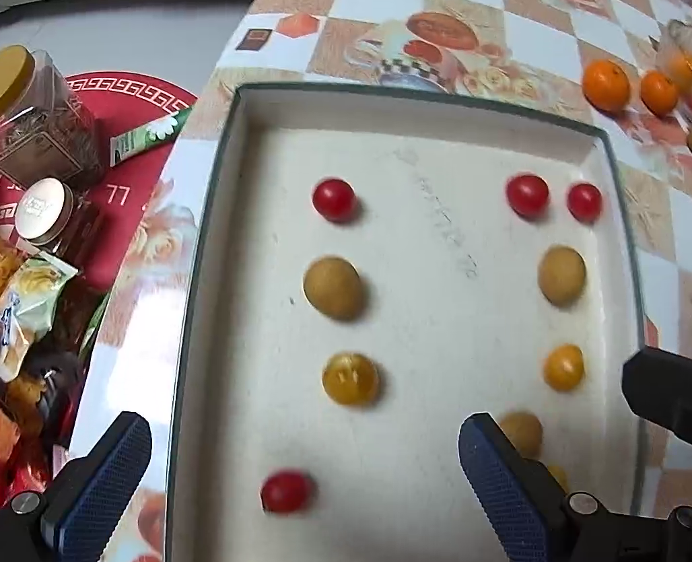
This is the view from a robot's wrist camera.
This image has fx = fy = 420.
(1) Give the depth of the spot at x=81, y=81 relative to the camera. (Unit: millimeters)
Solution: 486 mm
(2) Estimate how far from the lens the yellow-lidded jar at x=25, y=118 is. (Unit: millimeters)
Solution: 293 mm
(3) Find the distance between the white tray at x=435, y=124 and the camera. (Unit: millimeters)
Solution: 213 mm
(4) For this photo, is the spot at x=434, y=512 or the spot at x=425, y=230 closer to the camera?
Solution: the spot at x=434, y=512
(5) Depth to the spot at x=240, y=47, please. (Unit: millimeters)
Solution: 249 mm
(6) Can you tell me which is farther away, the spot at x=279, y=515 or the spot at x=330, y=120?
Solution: the spot at x=330, y=120
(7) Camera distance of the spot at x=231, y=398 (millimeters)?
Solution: 178 mm
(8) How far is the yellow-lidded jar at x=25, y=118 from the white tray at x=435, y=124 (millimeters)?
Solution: 375 mm
